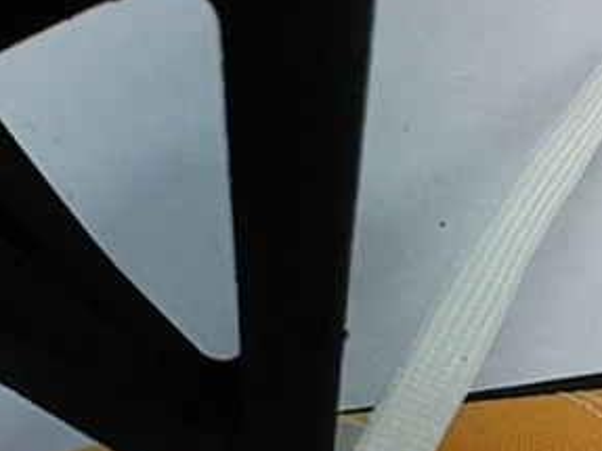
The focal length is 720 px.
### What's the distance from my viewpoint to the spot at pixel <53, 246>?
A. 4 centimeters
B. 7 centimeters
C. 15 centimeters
B.

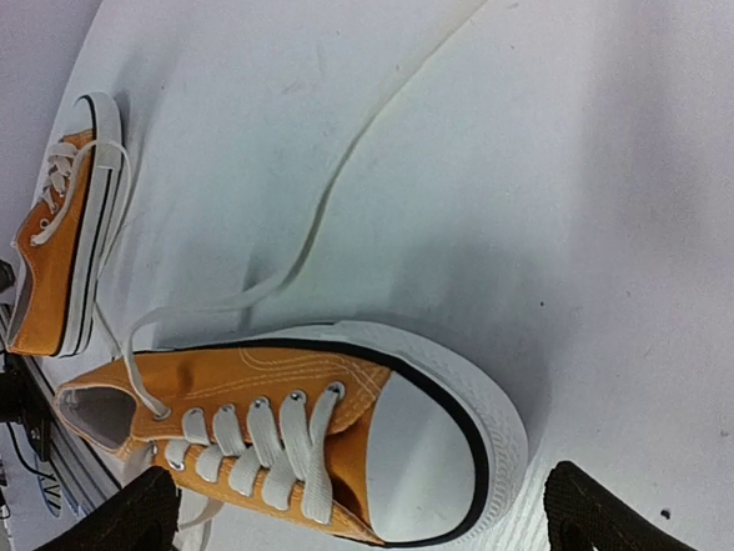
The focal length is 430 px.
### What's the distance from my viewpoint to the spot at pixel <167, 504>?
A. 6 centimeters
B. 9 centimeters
B.

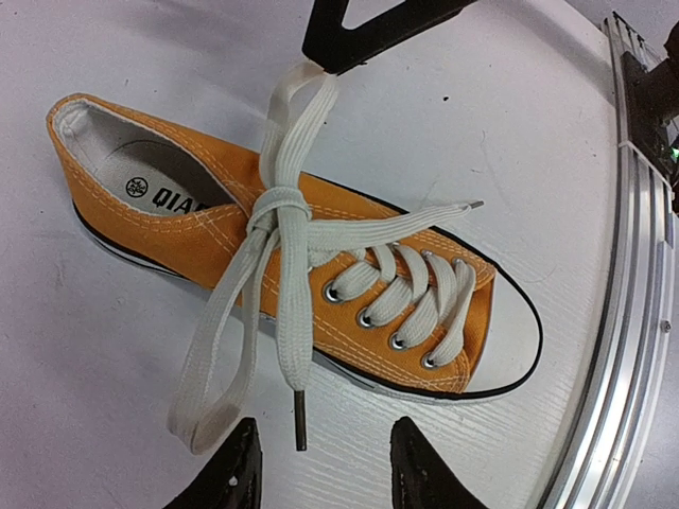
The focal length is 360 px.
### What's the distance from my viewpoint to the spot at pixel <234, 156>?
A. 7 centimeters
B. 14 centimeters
B.

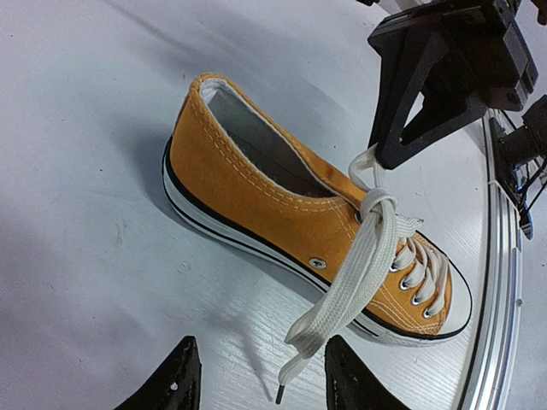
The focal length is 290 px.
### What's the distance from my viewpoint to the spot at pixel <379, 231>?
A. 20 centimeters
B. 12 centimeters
B.

